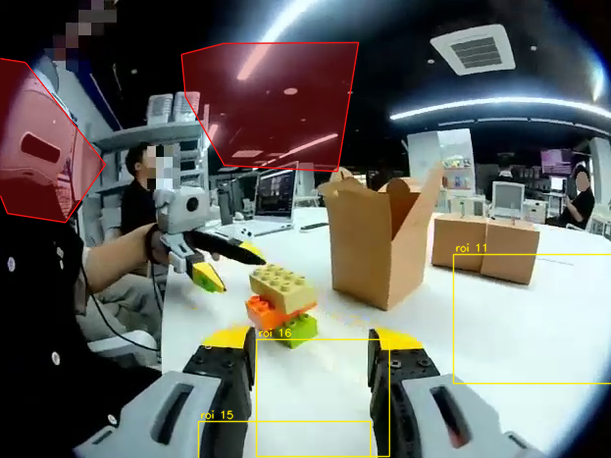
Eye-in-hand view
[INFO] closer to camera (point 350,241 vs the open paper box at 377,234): The open paper box at 377,234
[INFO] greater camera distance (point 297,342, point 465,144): Point 465,144
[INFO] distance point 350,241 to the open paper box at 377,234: 0.04 meters
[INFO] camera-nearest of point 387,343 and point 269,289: Point 387,343
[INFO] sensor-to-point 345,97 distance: 3.06 meters
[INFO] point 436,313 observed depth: 0.18 meters
